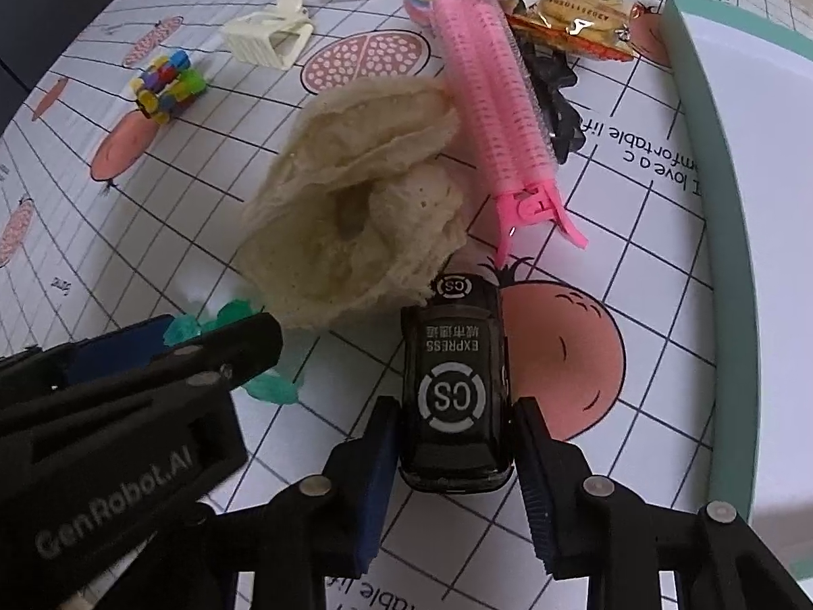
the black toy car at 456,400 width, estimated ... 2.8 cm
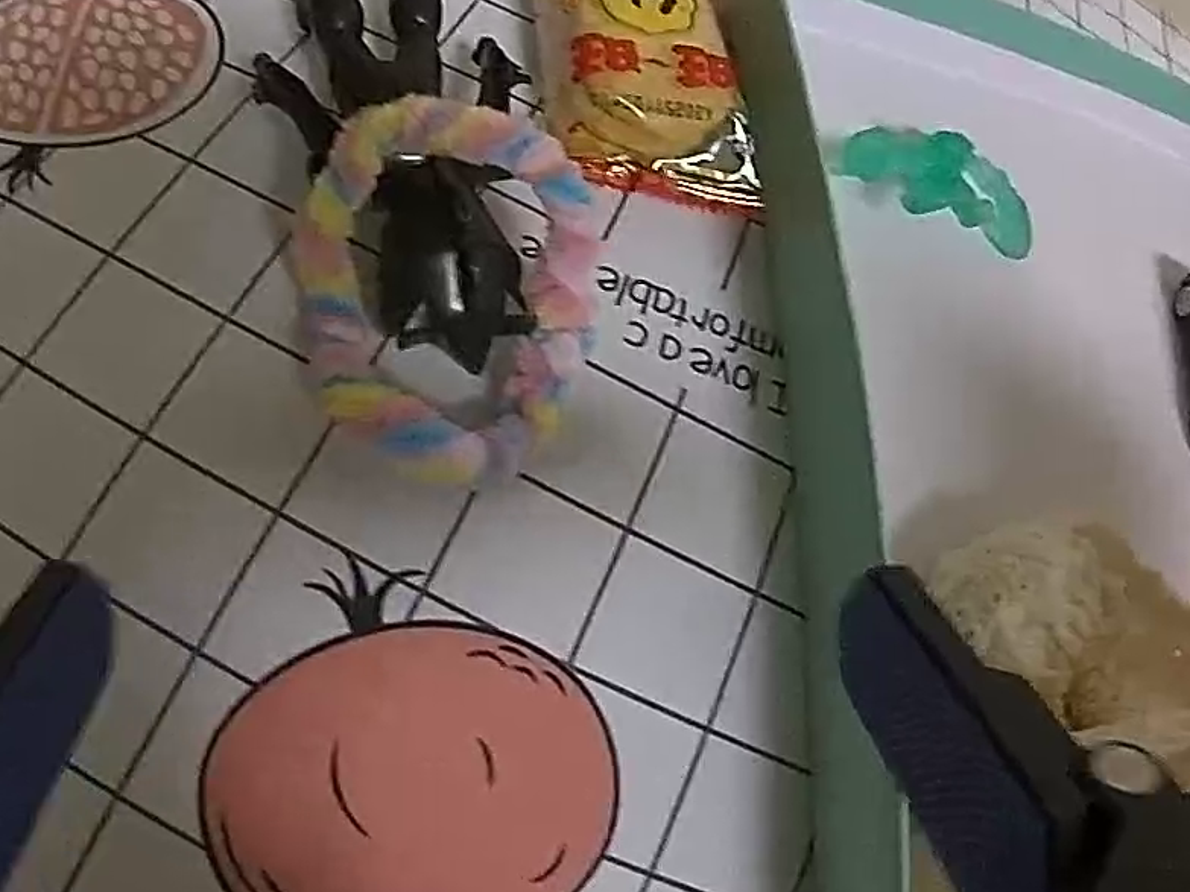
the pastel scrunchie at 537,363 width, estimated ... 5.5 cm
